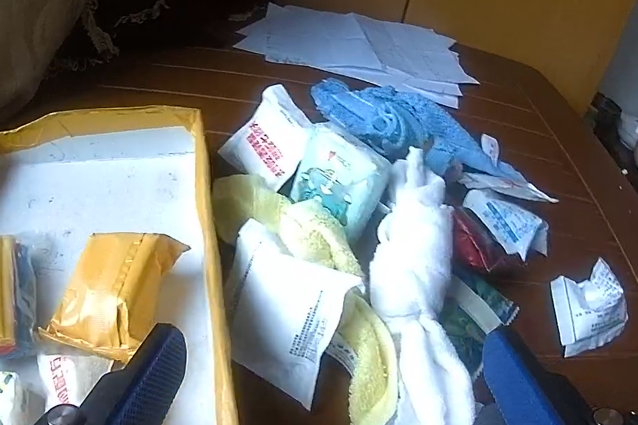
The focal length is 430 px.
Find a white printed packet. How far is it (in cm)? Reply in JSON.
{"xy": [269, 147], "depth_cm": 30.6}
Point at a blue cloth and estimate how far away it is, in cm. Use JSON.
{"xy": [388, 118], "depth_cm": 29.1}
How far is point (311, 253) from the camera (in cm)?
23.0
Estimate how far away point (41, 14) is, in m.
0.30
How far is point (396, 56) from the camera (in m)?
0.58
